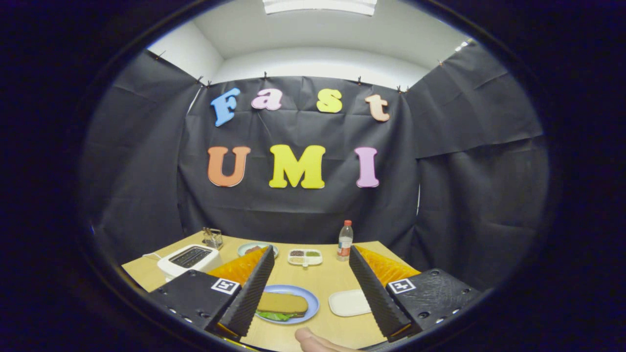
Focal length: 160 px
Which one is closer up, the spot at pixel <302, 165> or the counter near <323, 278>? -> the counter near <323, 278>
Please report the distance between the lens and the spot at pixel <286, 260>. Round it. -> 62 cm
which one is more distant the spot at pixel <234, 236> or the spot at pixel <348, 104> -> the spot at pixel <348, 104>
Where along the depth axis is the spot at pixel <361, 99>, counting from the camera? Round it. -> 108 cm
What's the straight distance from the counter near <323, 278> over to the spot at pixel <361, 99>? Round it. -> 136 cm
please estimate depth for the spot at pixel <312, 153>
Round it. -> 101 cm
